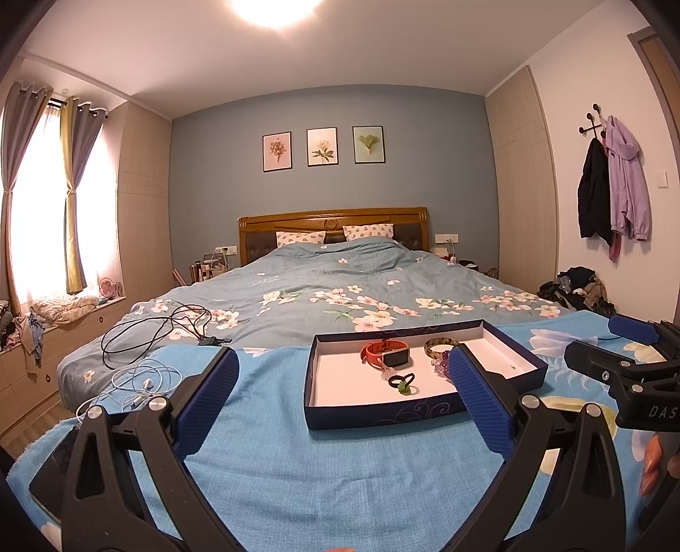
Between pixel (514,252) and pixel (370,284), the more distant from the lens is pixel (514,252).
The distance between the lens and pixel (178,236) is 8.1 ft.
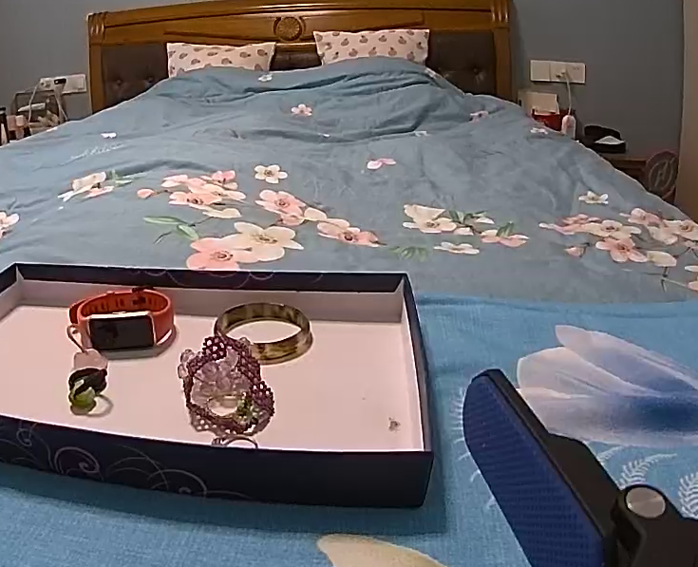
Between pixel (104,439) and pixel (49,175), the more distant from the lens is pixel (49,175).
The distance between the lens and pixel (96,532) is 0.7 ft.
